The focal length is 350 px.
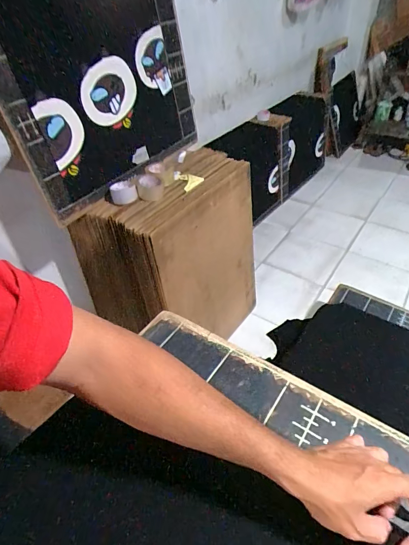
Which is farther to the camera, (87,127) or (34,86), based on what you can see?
(87,127)

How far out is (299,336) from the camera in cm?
167.0

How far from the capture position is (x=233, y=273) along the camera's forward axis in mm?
1715

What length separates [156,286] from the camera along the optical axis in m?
1.176

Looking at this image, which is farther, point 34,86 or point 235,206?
point 235,206

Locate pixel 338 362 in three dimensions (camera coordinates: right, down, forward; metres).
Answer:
(0.613, 0.413, 1.595)

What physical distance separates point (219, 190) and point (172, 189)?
6.50 inches

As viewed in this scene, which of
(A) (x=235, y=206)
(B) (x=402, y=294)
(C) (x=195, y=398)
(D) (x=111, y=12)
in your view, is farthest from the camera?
(B) (x=402, y=294)

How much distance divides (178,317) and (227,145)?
1731 mm

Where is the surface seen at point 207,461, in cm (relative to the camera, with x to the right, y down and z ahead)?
(0.4, 25.2, 46.5)

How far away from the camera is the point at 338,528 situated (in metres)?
0.338

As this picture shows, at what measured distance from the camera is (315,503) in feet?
1.102

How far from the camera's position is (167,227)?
1.092m

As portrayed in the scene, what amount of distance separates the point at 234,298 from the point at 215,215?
17.91 inches

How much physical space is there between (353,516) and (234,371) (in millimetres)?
235

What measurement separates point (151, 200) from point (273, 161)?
1.475 meters

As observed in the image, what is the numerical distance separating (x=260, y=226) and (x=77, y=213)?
1.535m

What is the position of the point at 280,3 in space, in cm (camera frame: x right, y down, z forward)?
(45.8, -162.0, 210.0)

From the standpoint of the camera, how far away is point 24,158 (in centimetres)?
97.3

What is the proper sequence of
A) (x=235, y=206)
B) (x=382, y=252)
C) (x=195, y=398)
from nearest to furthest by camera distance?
1. (x=195, y=398)
2. (x=235, y=206)
3. (x=382, y=252)

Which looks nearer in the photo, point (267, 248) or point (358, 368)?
point (358, 368)

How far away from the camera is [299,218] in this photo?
2504 millimetres

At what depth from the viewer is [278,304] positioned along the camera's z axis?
1.899m
